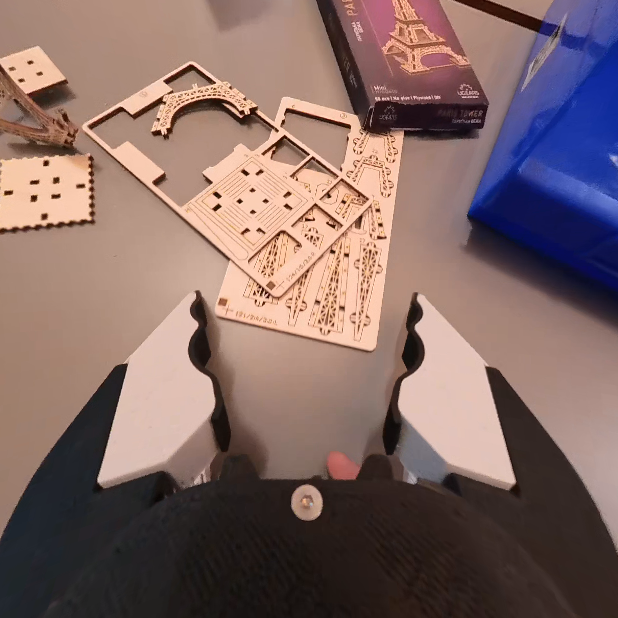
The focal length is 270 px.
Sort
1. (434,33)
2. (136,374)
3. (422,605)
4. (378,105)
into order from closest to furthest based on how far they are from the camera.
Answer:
(422,605) < (136,374) < (378,105) < (434,33)

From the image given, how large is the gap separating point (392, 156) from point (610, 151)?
184mm

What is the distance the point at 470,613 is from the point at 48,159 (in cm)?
24.9

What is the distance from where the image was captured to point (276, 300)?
0.152 meters

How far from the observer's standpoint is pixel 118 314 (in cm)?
14.1

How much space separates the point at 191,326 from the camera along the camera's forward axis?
0.328ft

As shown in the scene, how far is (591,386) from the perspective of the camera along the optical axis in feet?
0.528

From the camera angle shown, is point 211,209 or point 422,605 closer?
point 422,605

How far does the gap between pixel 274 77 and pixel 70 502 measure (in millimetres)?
258

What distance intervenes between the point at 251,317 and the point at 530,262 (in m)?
0.184

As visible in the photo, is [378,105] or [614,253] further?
[378,105]

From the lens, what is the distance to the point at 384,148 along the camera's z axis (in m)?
0.192

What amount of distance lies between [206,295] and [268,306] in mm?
35

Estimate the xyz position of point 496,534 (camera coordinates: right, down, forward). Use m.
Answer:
(0.032, 0.039, 0.047)

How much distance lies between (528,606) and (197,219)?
18.1cm

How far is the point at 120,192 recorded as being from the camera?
162 mm

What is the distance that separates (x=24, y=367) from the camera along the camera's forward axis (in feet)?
0.422

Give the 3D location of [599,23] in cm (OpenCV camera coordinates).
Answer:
(12.5, -12.3, 12.1)

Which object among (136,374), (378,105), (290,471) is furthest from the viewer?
(378,105)

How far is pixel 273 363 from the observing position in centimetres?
14.4

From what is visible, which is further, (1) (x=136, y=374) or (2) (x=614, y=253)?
(2) (x=614, y=253)

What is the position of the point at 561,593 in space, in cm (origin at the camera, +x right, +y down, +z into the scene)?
(4.0, 4.5, 4.3)

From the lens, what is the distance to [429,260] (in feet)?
0.569
